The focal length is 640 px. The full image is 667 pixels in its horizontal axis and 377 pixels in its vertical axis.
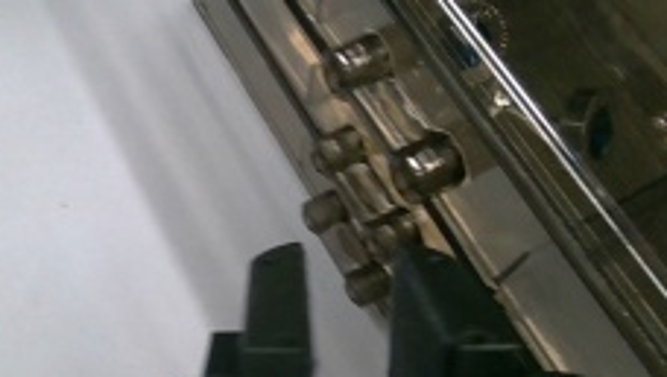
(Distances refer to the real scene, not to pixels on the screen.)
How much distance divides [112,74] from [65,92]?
0.017m

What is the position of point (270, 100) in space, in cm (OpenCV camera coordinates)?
(-2.0, -2.8, 20.6)

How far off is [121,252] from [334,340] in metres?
0.073

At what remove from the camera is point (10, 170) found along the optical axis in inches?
8.10

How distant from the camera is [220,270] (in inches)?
7.79

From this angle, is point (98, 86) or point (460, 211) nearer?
point (460, 211)

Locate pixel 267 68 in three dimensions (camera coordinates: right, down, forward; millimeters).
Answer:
(-20, -36, 194)

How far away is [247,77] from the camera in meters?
0.220

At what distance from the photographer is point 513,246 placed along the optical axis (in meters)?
0.094

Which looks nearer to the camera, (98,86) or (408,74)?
(408,74)

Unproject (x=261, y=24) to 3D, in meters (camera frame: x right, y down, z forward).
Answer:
(-0.020, -0.046, 0.184)

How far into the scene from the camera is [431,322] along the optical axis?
0.266 ft

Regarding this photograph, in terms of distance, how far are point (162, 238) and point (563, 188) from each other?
13.8 cm

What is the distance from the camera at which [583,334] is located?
8.7cm

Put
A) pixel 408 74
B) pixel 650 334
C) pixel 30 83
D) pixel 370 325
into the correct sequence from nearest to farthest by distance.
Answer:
1. pixel 650 334
2. pixel 408 74
3. pixel 370 325
4. pixel 30 83

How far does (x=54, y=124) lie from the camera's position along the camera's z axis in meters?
0.215

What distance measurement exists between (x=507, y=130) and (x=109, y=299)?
13.6 cm

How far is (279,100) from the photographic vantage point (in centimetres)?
19.8

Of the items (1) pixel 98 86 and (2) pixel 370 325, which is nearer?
(2) pixel 370 325

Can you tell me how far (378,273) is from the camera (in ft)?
0.580

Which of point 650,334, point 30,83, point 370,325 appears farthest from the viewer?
point 30,83

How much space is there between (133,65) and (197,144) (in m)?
0.040

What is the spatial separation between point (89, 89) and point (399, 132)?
146 millimetres
